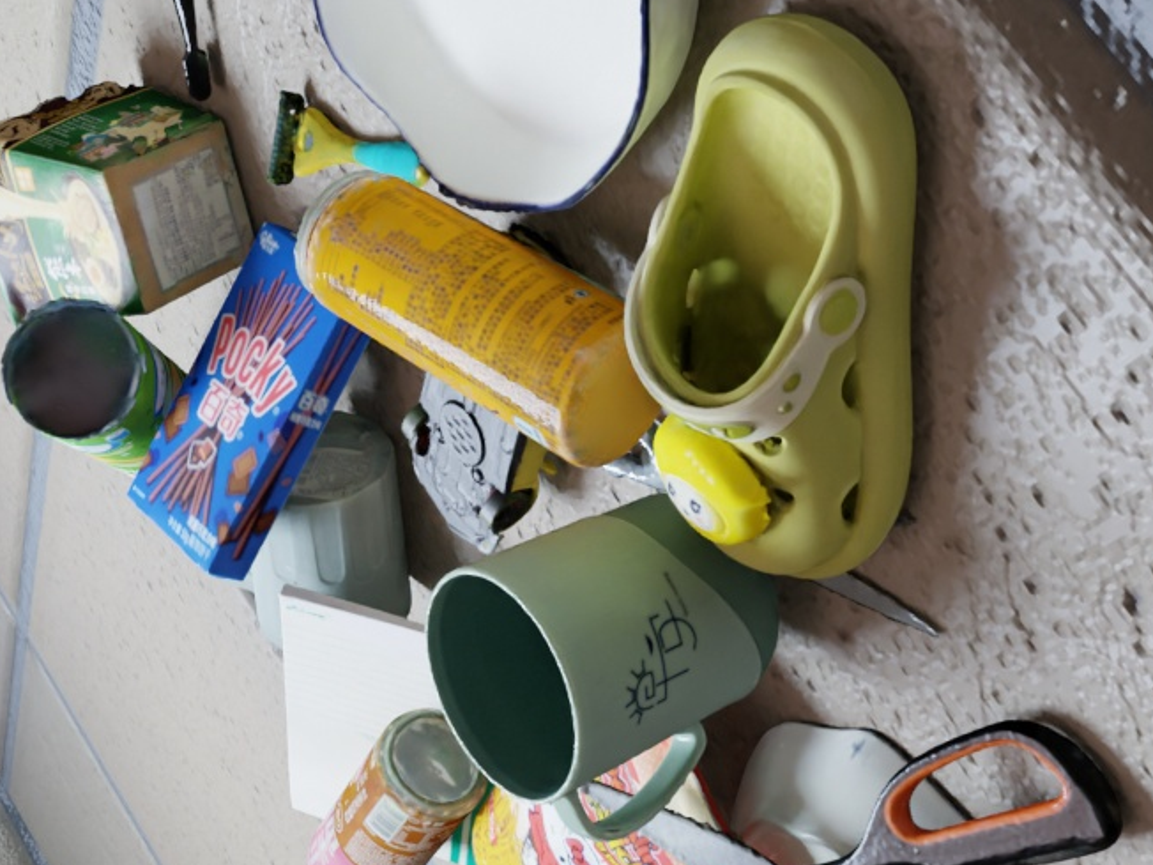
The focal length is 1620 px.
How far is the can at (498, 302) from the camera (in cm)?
58.4
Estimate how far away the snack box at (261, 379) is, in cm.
78.1
